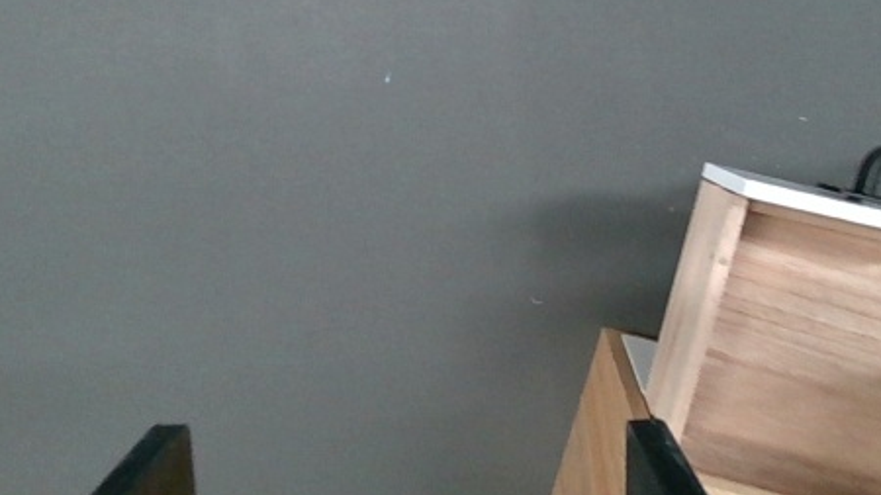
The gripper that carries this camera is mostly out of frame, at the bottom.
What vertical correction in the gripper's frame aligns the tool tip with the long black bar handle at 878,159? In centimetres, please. Up: 5.5 centimetres.
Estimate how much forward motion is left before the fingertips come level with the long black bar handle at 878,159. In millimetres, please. 253 millimetres.
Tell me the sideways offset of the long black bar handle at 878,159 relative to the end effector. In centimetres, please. Right: 23.7 centimetres.
